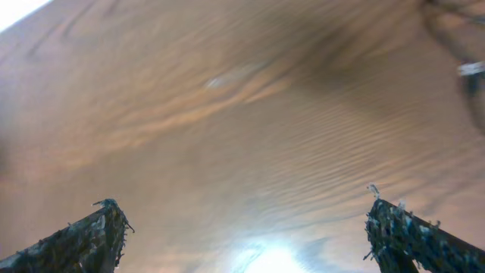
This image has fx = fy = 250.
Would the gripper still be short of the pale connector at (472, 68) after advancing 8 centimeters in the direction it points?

Yep

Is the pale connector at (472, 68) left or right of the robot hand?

It's right for the pale connector at (472, 68).

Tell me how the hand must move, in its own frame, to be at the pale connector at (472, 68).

The gripper should go 23.8 centimeters right, 2.9 centimeters up and 18.7 centimeters forward.

